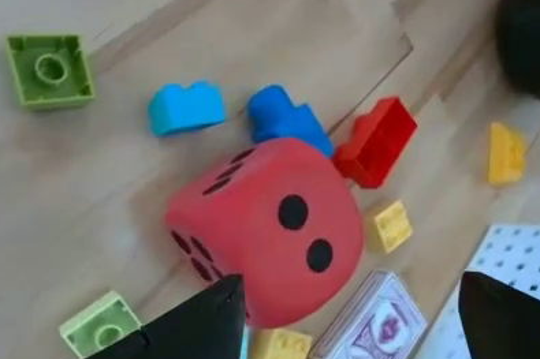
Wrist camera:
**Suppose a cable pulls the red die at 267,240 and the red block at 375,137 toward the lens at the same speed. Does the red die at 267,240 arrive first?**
yes

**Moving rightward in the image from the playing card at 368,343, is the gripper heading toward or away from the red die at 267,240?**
away from

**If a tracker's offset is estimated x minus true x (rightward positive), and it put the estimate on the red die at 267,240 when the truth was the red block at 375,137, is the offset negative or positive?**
negative

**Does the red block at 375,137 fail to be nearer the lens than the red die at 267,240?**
yes

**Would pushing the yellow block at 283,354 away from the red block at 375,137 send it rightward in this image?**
no

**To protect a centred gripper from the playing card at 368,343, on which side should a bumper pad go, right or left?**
right

